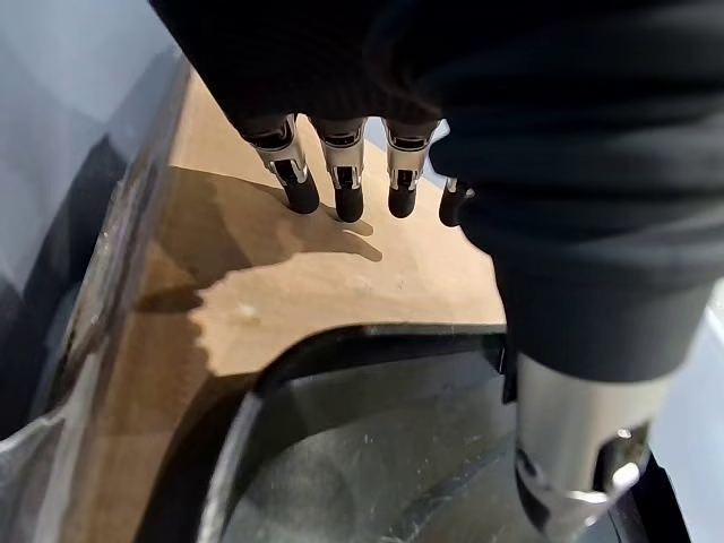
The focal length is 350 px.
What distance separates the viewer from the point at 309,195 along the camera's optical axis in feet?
0.506

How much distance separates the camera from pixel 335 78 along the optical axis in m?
0.073

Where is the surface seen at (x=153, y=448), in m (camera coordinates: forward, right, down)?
(0.094, -0.057, 0.042)

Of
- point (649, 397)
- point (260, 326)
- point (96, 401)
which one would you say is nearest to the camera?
point (649, 397)

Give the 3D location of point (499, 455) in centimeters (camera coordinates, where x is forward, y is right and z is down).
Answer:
(17.2, 6.3, 7.9)

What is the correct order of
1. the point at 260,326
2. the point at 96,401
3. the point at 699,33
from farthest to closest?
the point at 260,326, the point at 96,401, the point at 699,33

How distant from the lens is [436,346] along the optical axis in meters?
0.163

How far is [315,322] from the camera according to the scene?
14.0cm

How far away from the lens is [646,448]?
0.068 m

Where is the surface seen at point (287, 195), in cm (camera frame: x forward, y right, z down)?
(15.1, -3.5, -4.1)

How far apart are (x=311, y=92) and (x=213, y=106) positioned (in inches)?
4.42

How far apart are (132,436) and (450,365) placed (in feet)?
0.409

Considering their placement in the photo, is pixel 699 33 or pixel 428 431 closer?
pixel 699 33

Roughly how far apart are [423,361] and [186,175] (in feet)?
0.408

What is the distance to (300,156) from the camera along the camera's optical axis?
5.11 inches

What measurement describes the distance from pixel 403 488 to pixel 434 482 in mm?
17

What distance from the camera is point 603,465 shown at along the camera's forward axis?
68mm

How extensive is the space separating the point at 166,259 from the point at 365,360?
0.265 feet

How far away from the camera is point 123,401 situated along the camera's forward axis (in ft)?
0.312

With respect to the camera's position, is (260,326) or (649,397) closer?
(649,397)

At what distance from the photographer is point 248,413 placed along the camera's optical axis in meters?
0.104

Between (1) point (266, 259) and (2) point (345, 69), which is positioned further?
(1) point (266, 259)

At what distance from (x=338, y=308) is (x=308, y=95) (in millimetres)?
86
